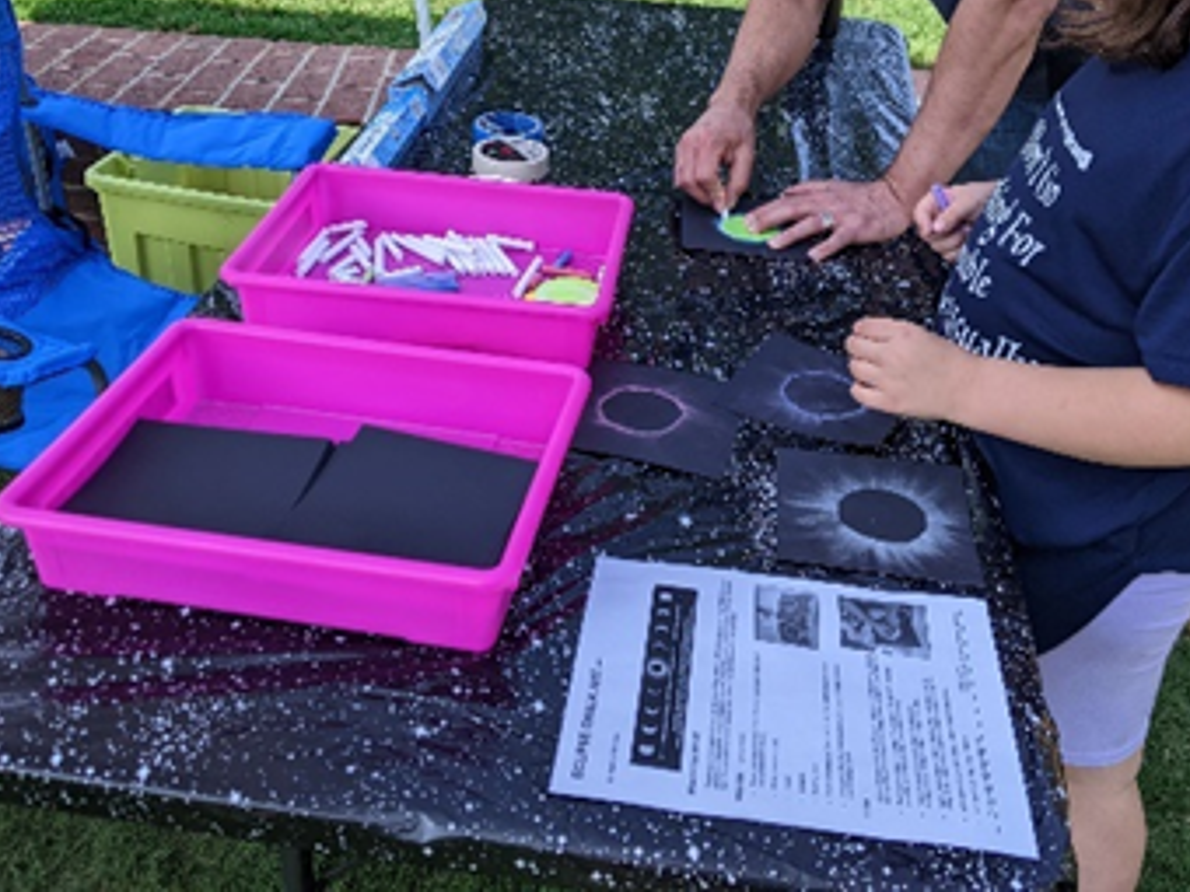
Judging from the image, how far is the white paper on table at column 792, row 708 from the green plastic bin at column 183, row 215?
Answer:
Approx. 3.8 ft
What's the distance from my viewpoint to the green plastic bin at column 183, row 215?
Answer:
Approx. 6.8 ft
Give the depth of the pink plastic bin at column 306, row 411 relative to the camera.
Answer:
Approx. 4.2 ft
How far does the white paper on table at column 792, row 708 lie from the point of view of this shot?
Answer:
Approx. 3.6 ft
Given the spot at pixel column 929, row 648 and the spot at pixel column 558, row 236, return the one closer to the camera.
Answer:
The spot at pixel column 929, row 648
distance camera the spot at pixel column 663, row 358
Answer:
Approx. 4.6 ft
